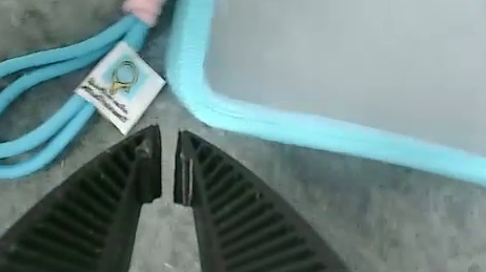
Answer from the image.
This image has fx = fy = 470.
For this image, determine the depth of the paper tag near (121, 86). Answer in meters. Maybe 0.21 meters.
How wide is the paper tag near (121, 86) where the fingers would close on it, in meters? About 0.03 meters across.
